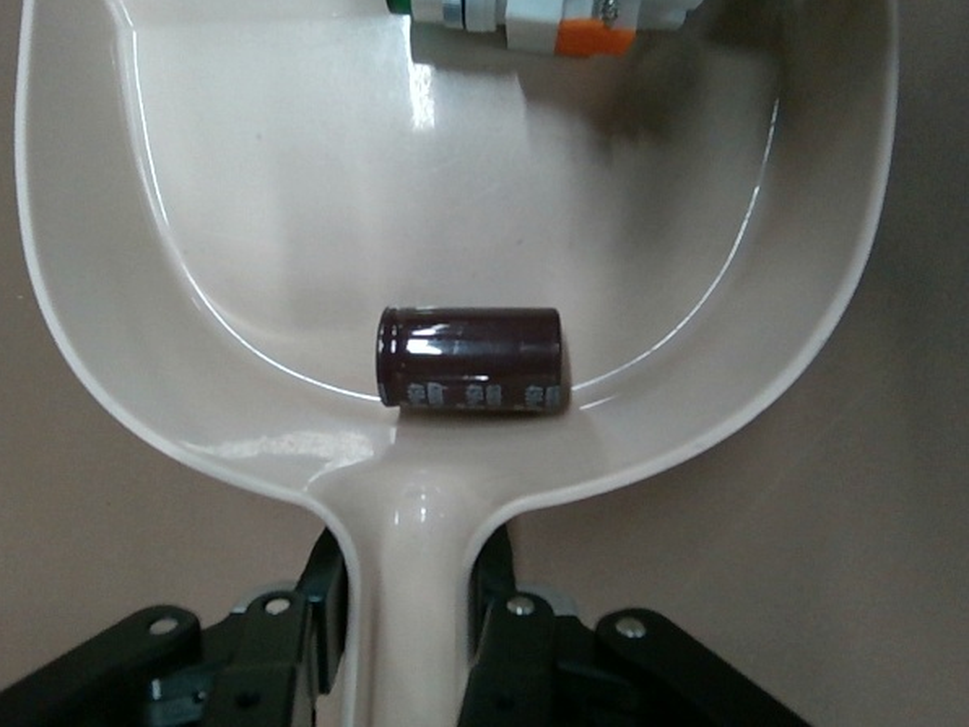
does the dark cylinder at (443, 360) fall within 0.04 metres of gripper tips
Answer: nope
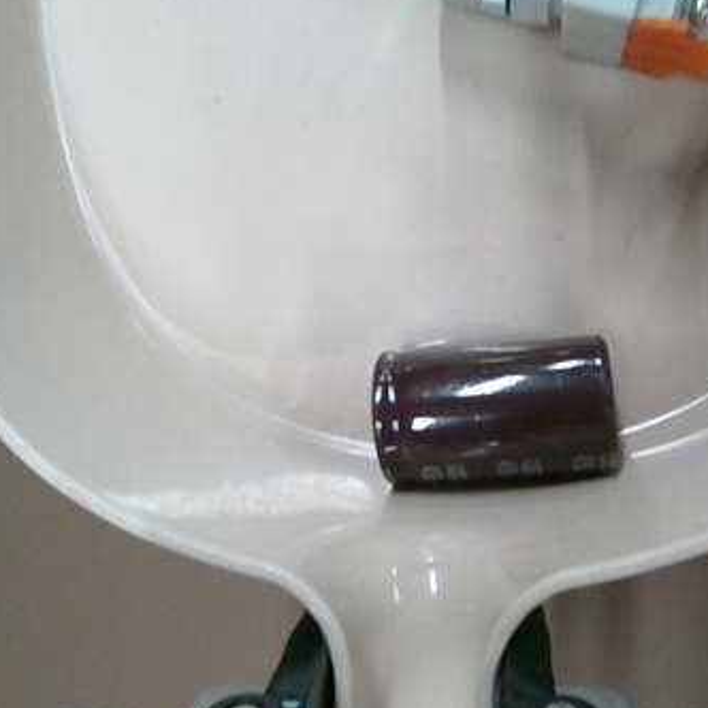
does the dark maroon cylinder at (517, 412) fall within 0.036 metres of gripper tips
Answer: nope
